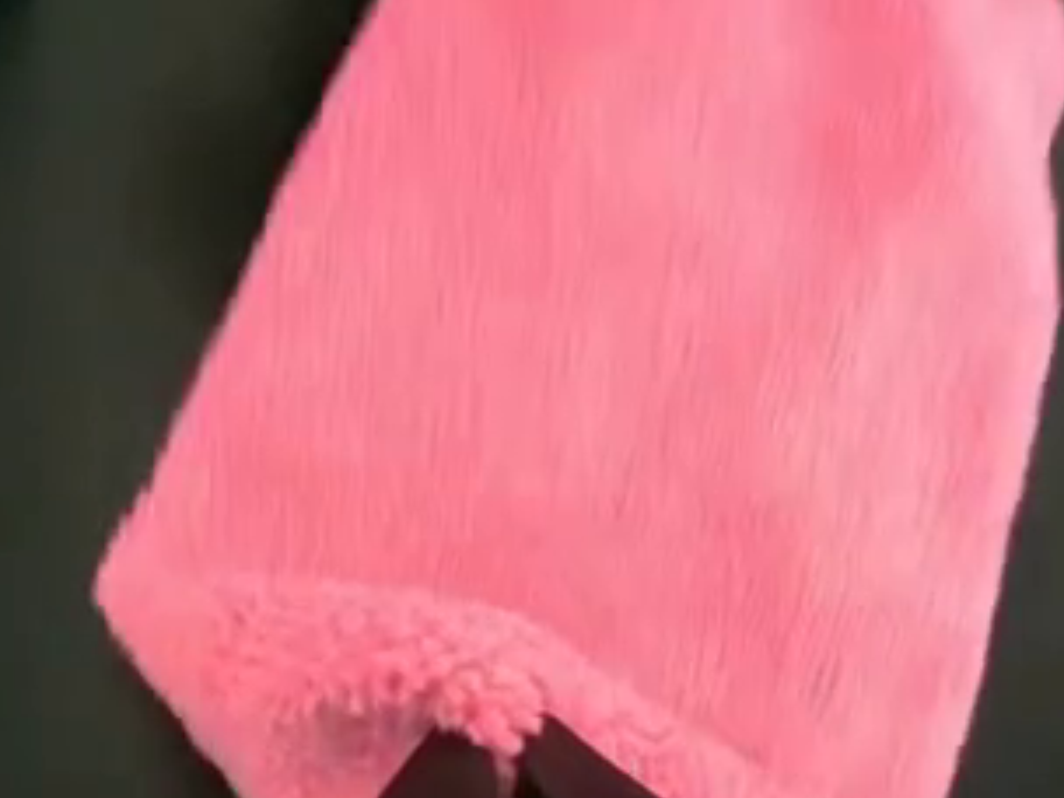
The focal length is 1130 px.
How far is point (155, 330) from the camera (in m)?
0.211
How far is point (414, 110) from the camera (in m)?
0.219
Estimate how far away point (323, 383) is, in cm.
20.8
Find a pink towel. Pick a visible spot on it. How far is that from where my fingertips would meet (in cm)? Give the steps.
Where the fingertips would meet: at (492, 762), depth ≈ 10.9 cm
Pink towel: at (593, 474), depth ≈ 20.6 cm
Ahead = object depth - fingertip depth = 20.6 - 10.9 = 9.7 cm
Right of the fingertips ≈ 2.8 cm
Down from the fingertips ≈ -3.6 cm
Total distance = sqrt(ahead^2 + right^2 + down^2) = sqrt(9.7^2 + 2.8^2 + (-3.6)^2) = 10.7 cm
